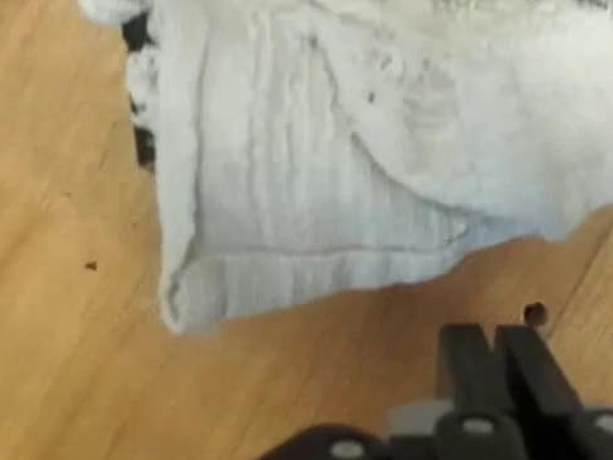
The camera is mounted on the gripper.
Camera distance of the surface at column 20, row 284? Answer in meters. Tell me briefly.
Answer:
Roughly 0.348 m from the viewpoint.
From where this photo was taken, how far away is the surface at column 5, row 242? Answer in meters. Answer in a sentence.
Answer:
It's roughly 0.348 m from the lens.
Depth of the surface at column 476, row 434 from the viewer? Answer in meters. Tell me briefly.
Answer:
0.125 m from the camera.
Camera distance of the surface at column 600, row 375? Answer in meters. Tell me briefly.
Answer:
0.348 m or so.
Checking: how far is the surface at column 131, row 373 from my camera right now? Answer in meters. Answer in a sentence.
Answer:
The depth is 0.347 m.
